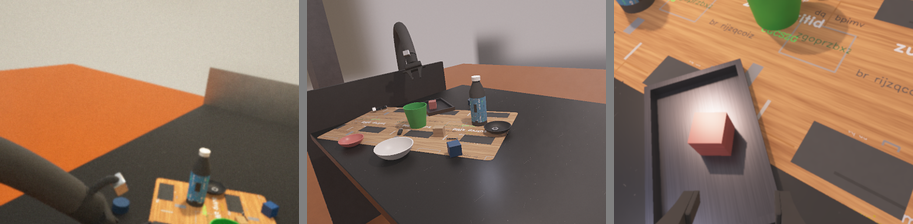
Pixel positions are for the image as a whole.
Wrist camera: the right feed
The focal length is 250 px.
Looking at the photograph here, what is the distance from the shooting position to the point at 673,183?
24.6 centimetres

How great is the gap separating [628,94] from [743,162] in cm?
18.2

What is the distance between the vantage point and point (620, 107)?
12.23 inches

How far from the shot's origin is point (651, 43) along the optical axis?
36.0 cm

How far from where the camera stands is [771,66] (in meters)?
0.306

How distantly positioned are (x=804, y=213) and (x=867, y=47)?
20.4cm

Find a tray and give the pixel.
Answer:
[714, 176]

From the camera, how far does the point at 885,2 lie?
33.1cm

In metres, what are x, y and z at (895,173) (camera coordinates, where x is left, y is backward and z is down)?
(-0.119, -0.222, 0.056)

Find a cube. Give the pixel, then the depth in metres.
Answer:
(712, 133), 0.231 metres

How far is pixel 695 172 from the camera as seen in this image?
249 millimetres

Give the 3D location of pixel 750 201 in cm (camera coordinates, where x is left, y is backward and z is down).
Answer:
(1.1, -22.6, 8.1)

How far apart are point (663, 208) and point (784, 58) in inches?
8.29

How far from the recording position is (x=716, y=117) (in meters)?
0.239

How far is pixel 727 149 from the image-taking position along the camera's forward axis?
0.242 m
